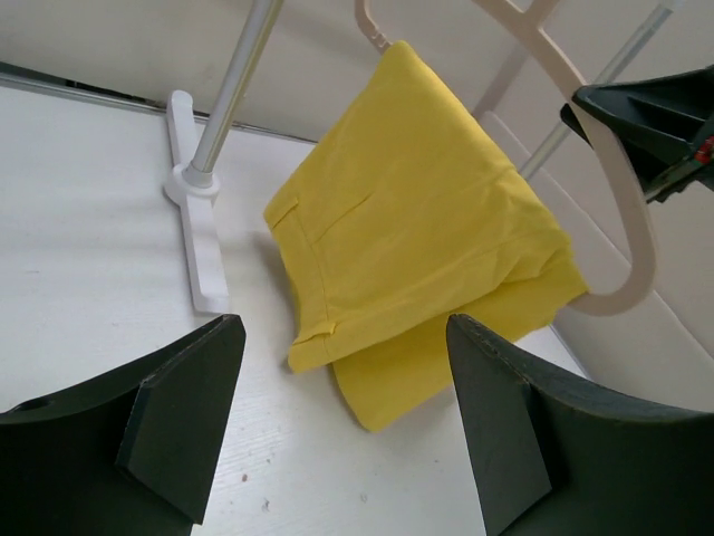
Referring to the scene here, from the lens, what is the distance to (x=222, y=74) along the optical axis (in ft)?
2.065

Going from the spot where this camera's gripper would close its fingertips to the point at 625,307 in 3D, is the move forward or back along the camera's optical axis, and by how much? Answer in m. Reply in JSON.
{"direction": "forward", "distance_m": 0.150}

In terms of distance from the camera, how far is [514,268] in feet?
1.119

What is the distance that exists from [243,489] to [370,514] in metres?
0.115

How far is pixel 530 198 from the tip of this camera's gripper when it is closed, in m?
0.249

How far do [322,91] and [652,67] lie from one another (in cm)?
50.9

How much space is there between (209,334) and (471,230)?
277mm

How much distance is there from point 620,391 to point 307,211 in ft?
1.943

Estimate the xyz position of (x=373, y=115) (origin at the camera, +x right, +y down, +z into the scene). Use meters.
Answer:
(0.013, -0.156, 0.428)

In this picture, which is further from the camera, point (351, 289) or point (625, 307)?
point (351, 289)

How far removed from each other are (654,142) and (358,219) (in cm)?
24.6

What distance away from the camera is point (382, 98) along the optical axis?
0.425m

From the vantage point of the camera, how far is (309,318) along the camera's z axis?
17.40 inches

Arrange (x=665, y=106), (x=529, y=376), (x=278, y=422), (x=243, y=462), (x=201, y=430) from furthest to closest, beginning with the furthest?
(x=278, y=422) > (x=243, y=462) > (x=665, y=106) > (x=201, y=430) > (x=529, y=376)

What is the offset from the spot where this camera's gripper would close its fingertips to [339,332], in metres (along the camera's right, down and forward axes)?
(-0.013, 0.038, 0.259)

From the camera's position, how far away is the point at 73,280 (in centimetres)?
38.4

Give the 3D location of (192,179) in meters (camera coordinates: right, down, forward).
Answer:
(-0.189, -0.107, 0.491)

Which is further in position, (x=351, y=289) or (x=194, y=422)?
(x=351, y=289)

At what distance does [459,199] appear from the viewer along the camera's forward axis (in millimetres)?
366

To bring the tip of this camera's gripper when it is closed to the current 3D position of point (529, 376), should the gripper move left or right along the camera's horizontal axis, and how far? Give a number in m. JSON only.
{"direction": "right", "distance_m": 0.040}

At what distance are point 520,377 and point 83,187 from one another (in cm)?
50.3

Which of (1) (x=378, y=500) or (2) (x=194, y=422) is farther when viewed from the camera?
(1) (x=378, y=500)

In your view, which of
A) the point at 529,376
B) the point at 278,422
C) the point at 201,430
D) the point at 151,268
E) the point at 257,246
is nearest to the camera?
the point at 529,376

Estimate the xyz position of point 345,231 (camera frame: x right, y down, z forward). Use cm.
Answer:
(-1.5, -4.3, 43.9)

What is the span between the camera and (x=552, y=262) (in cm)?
33.5

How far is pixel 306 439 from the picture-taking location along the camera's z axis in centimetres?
39.5

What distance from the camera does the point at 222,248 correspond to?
494 mm
